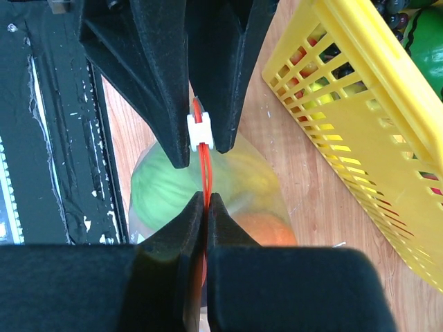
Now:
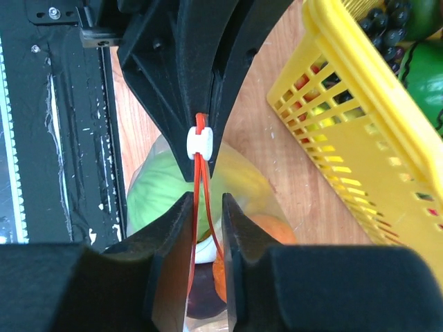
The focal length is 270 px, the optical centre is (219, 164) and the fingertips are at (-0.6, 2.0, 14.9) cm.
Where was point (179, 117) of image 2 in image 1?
[155, 94]
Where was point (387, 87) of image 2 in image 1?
[392, 57]
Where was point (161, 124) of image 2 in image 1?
[137, 104]
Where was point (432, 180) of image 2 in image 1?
[439, 158]
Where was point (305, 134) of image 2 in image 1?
[303, 112]
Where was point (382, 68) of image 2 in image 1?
[387, 37]
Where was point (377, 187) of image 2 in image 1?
[378, 165]
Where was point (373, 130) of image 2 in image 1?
[375, 106]
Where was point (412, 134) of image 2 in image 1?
[419, 109]
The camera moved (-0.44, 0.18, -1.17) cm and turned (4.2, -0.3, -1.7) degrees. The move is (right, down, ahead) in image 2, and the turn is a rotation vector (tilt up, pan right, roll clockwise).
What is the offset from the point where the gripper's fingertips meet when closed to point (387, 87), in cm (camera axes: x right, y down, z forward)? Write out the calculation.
In image 1: (392, 57)
Lens distortion: small
Corrected for the turn = (392, 57) rotated by (-4.2, 0.3, 1.7) degrees = (392, 84)
Disparity in x = 392 - 387 = 5 px, too small to triangulate
Depth by eye ≈ 14.2 cm
Right of the camera = (x - centre x) × depth / focal length = (387 - 219) × 14.2 / 270 = 8.8 cm
Down from the camera = (y - centre y) × depth / focal length = (87 - 164) × 14.2 / 270 = -4.0 cm
Offset = (right, down, depth) - fingertips = (8.8, -4.0, 14.2) - (-0.6, 2.0, 14.9) = (9.4, -6.0, -0.7) cm
Between the fingers? no
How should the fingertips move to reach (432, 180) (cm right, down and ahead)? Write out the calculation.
In image 1: (439, 158)
Lens distortion: small
Corrected for the turn = (439, 158) rotated by (-4.2, 0.3, 1.7) degrees = (442, 184)
Disparity in x = 442 - 432 = 10 px
Pixels from centre = 442 - 219 = 223 px
Depth = (focal length × move right - pixels from centre × move ahead) / disparity = (270 × (-0.44) - 223 × (-1.17)) / 10 = (-118.8 - (-260.91)) / 10 = 142.11 / 10 = 14.2 cm
Right of the camera ≈ 11.4 cm
Down from the camera ≈ 0.8 cm
Offset = (right, down, depth) - fingertips = (11.4, 0.8, 14.2) - (-0.6, 2.0, 14.9) = (12.0, -1.2, -0.7) cm
Between the fingers? no
